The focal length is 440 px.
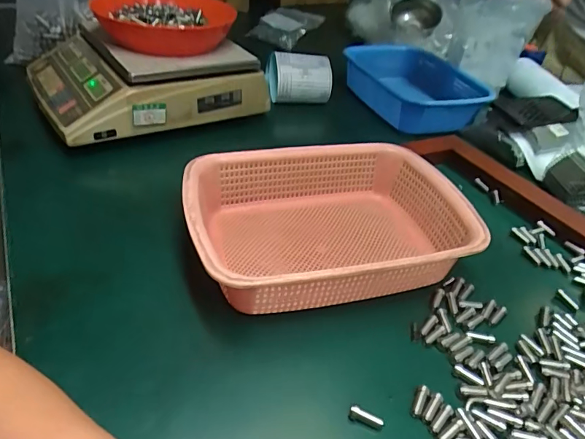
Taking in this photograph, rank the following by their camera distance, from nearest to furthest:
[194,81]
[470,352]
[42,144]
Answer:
[470,352] < [194,81] < [42,144]

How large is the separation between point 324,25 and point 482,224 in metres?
0.909

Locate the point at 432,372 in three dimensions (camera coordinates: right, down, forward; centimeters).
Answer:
(12.8, 14.0, 40.0)

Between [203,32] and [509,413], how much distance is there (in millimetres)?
593

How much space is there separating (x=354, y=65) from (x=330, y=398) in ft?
2.577

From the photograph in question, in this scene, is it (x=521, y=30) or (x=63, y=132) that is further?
(x=521, y=30)

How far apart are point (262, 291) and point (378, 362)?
124mm

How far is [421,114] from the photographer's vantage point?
30.32 inches

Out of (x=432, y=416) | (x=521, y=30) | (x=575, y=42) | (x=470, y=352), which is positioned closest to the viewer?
(x=432, y=416)

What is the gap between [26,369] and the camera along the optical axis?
1.002 ft

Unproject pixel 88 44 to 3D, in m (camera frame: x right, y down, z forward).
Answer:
(-0.326, -0.281, 0.710)

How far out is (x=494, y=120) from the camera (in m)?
0.836

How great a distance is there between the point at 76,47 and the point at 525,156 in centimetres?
76.8

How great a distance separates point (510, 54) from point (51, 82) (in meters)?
0.885

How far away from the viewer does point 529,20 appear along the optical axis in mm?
871

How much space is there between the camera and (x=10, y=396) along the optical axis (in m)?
0.278

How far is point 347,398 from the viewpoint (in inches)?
14.42

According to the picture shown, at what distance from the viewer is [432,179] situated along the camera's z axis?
1.801ft

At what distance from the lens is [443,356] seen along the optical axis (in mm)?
414

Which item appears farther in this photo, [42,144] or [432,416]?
[42,144]

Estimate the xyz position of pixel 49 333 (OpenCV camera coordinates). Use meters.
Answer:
(-0.214, 0.100, 0.387)

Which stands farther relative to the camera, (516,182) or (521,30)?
(521,30)

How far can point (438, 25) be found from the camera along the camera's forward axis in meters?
1.064
